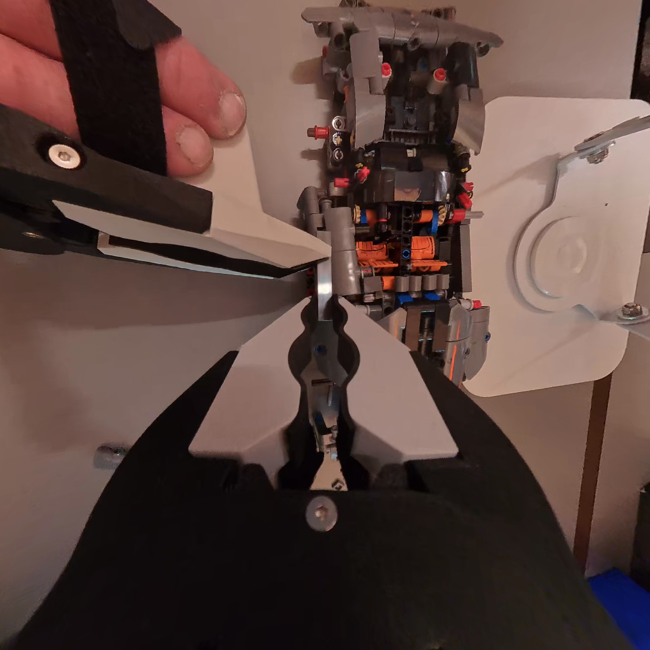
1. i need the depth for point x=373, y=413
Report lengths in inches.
2.9
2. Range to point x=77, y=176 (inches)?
2.7
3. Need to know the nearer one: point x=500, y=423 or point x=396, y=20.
point x=396, y=20
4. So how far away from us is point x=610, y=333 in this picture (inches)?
9.6
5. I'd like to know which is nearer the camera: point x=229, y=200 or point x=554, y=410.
point x=229, y=200
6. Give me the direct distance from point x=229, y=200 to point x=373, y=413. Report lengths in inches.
3.4
